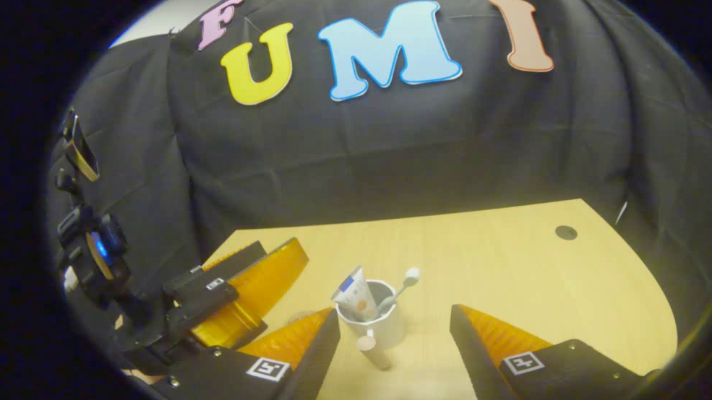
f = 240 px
Query: Tell me how far into the scene the spot at (315,328) sits, measured from the camera.
Result: 112 mm
Query: What's the as-the-crow-flies distance from the cup seen at (378,322) to the spot at (252,161)?
Result: 703 mm
Query: How far would I have to move to get from the spot at (459,138) to the spot at (320,79) in a straight line?
Result: 411 mm
Query: Is the cup seen at (378,322) or is the spot at (252,161) the farther one from the camera?
Result: The spot at (252,161)
Query: I want to know how far the spot at (408,43) is from the camera.
Result: 430 mm
Query: Estimate the distance between the camera and the spot at (559,336).
Result: 160 mm
Query: Could you work out the distance between the spot at (315,328) and the spot at (324,68)?
Result: 647 mm
Query: How far would I have to move to get from the spot at (408,43) to the spot at (559,336) in a straight line?
Result: 713 mm
